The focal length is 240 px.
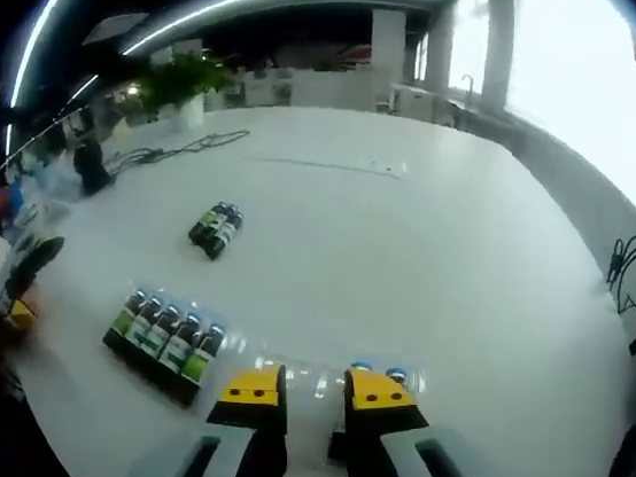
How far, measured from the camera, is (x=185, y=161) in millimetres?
489

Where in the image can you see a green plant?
(179, 83)

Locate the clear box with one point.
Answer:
(328, 374)

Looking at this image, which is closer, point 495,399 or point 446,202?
point 495,399

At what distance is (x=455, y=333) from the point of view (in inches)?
6.96

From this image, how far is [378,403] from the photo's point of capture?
0.229 feet

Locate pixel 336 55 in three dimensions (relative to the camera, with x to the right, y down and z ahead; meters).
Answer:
(0.343, -3.573, 3.734)

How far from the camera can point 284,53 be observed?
3.814 m

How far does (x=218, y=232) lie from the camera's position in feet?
0.833

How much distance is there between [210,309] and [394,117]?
888 millimetres

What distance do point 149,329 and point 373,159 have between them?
45.0 centimetres

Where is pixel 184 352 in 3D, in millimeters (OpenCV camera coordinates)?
(-99, 82, 145)

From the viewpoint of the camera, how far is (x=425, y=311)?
0.196m

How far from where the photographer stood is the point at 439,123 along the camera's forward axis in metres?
2.082

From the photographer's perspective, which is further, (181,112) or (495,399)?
(181,112)

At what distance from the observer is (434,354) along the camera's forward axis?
163 mm

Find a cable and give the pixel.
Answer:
(179, 147)

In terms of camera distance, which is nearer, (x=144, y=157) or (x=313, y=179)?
(x=313, y=179)

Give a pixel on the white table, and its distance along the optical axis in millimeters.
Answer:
(426, 258), 247 millimeters

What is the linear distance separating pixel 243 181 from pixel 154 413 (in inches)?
13.71

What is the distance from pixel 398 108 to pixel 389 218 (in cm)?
268.5
